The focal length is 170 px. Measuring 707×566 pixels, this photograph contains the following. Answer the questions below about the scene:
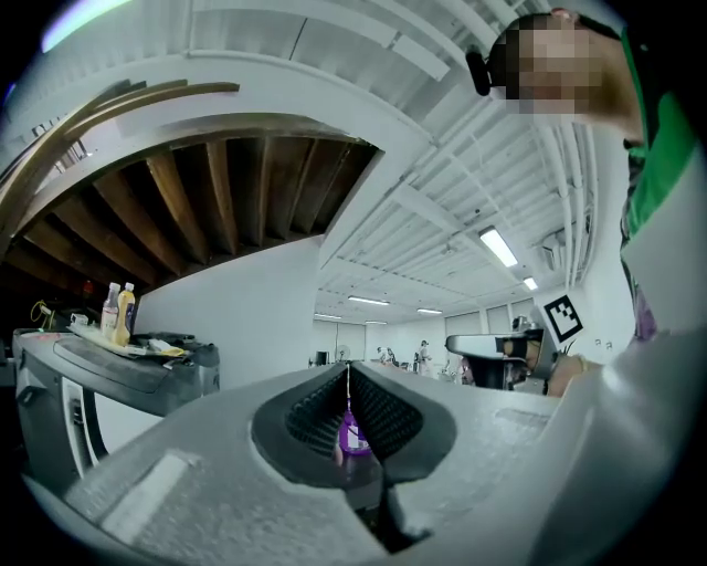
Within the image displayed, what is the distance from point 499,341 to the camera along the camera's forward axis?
0.162 m

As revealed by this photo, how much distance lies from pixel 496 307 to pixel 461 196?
5257 millimetres

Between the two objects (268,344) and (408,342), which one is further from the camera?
(408,342)

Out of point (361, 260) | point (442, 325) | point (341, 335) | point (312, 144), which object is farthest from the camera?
point (341, 335)

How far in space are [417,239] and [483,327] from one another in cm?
487.5

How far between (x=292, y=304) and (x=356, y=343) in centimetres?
585.8

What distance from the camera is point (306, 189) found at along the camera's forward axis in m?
1.302

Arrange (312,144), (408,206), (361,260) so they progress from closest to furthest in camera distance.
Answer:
(312,144)
(408,206)
(361,260)

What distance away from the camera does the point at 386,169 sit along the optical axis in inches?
42.51

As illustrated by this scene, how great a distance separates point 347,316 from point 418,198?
5333 mm

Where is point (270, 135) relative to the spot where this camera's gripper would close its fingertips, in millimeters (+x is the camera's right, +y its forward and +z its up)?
(-394, 486, 749)

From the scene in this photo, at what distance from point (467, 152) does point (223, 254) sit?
8.037 ft

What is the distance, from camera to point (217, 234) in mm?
1122

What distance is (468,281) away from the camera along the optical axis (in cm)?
341.0

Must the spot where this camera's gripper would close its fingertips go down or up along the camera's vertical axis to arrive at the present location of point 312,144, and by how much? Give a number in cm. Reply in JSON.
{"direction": "up", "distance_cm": 85.4}

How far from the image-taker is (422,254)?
2629 millimetres

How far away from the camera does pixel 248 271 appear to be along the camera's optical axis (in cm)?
152.8

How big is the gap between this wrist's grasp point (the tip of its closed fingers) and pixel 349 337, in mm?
7278

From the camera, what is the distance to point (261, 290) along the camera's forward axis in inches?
61.20

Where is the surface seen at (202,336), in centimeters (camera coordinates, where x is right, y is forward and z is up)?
(-132.1, 115.5, -49.2)

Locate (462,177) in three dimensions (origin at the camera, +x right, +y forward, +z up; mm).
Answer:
(1076, 1288, 1009)

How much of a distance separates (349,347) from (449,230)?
6232 mm

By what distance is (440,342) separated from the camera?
5.696m

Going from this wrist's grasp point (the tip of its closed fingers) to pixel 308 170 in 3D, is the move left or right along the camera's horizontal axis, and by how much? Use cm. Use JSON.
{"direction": "left", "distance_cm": 33.5}

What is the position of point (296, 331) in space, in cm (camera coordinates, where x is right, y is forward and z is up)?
(-56.3, 163.7, -51.4)

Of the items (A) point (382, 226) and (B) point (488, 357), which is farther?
(A) point (382, 226)

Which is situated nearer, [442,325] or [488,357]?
[488,357]
